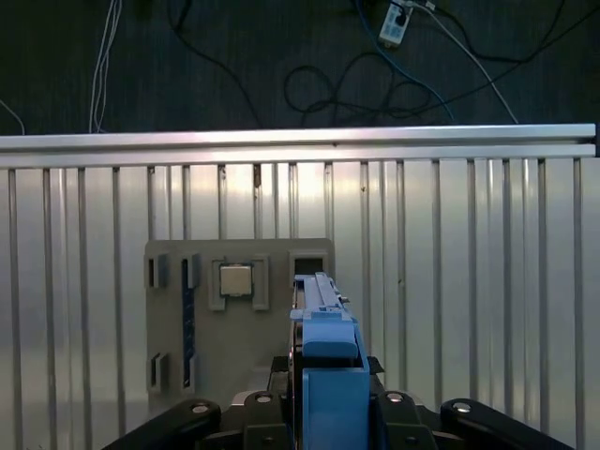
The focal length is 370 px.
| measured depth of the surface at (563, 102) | 124.6 centimetres |
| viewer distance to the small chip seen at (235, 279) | 39.5 centimetres |
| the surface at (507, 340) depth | 41.4 centimetres |
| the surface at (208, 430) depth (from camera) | 10.3 centimetres |
